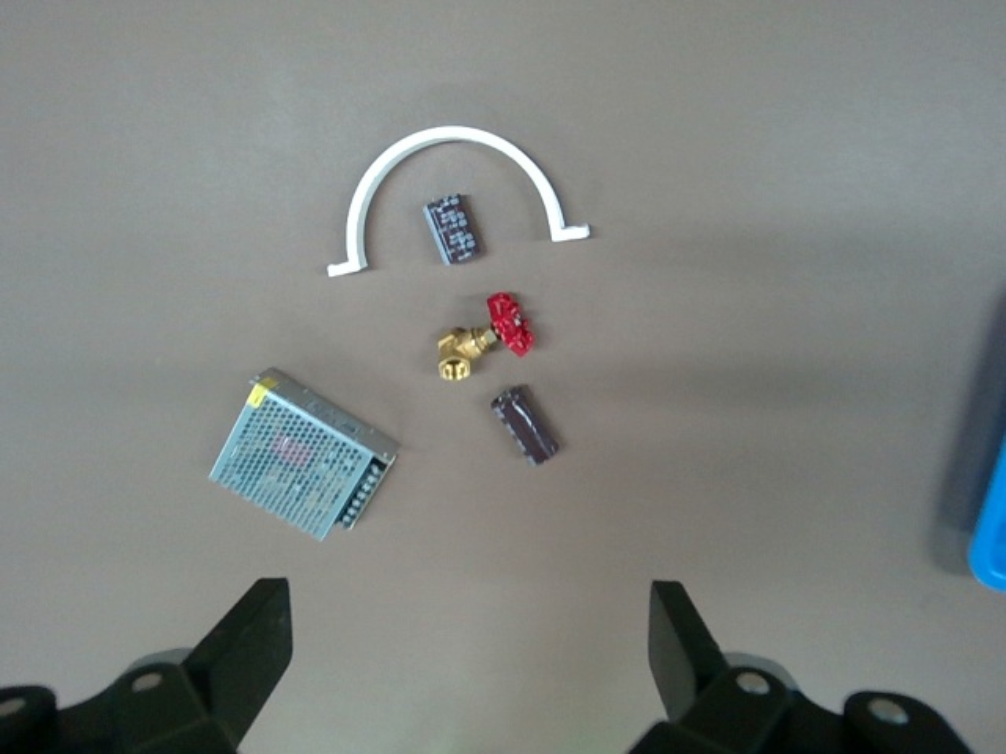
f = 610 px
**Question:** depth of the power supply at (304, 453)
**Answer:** 19.6 inches

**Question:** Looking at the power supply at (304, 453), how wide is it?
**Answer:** 5.0 inches

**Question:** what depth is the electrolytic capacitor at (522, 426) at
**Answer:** 19.3 inches

